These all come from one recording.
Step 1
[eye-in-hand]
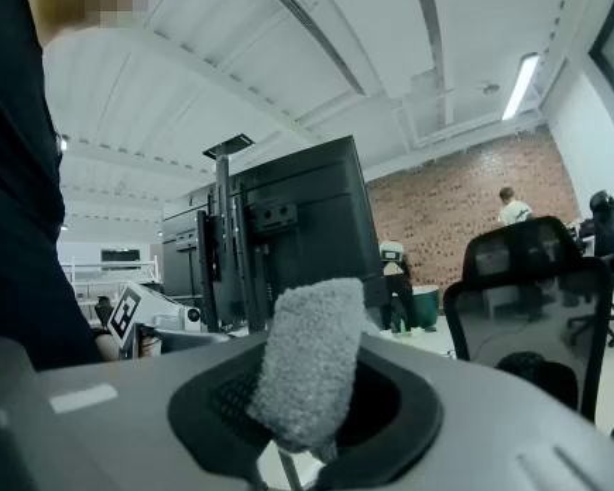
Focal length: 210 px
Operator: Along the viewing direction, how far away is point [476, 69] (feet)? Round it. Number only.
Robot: 5
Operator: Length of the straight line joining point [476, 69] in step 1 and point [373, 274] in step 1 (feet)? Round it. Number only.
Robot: 9
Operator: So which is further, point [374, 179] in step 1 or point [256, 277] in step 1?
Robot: point [374, 179] in step 1
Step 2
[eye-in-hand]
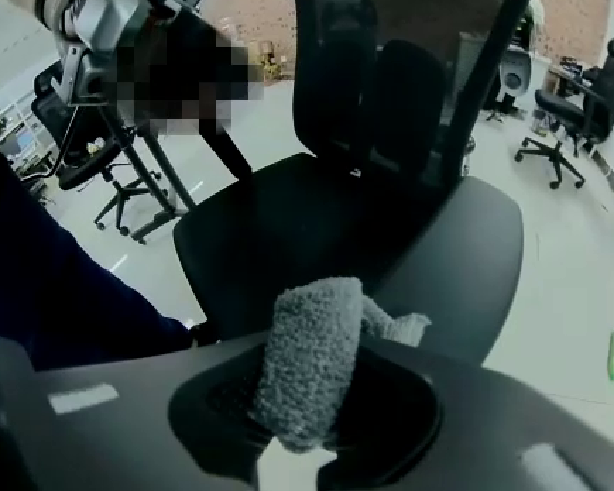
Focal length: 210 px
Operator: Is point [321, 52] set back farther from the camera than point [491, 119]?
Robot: No.
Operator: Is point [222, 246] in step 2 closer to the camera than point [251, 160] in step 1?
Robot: Yes.
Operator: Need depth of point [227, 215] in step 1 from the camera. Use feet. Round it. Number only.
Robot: 3
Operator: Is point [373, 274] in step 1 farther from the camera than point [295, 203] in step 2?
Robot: Yes.
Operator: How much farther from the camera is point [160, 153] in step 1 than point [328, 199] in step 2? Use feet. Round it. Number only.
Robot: 6
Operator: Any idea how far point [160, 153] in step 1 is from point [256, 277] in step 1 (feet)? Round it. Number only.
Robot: 9
